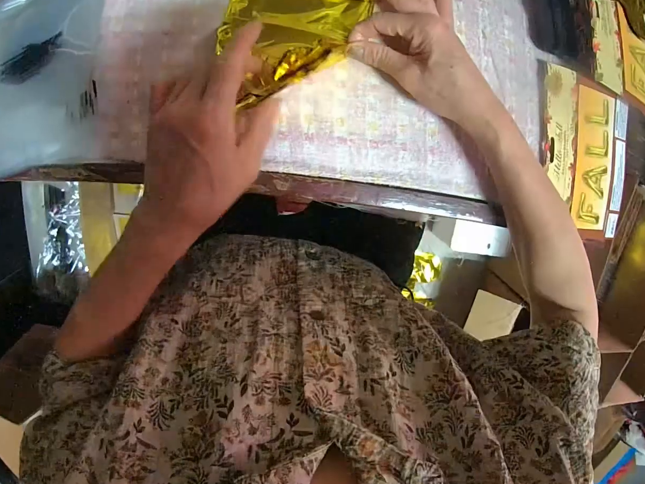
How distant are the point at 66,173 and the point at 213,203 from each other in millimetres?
213

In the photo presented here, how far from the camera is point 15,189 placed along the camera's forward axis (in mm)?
786

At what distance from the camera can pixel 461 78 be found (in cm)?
21.7

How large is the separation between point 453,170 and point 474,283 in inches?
31.68

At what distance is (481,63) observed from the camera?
0.887 ft

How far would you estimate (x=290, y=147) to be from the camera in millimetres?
292

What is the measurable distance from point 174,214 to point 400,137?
20.9 centimetres

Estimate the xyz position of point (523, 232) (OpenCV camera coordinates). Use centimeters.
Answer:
(18.8, -0.9, 26.6)

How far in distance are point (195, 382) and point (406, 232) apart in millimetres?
429

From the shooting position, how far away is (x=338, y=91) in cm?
28.0

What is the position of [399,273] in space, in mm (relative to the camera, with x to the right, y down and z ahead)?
(135, 54, 564)

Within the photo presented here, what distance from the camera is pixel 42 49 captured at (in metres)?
0.219

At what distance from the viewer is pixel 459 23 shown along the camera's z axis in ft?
0.846

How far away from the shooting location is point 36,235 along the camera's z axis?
878mm

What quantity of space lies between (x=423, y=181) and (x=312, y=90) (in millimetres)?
135

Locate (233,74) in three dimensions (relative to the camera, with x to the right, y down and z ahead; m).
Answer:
(-0.058, -0.114, 0.197)

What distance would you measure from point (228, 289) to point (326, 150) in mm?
157

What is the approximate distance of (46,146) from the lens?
257 mm
